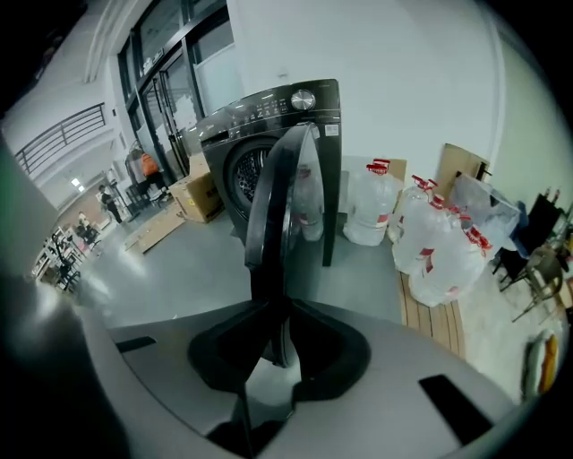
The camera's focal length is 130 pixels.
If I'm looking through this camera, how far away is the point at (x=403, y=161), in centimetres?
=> 78.5 centimetres.
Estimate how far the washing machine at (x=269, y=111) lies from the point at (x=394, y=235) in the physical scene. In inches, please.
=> 40.1 inches.
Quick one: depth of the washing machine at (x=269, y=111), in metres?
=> 0.322 metres.
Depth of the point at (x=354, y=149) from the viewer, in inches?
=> 35.5 inches.
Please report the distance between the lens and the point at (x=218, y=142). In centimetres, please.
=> 44.8 centimetres.
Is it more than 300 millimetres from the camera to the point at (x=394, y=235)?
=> Yes.
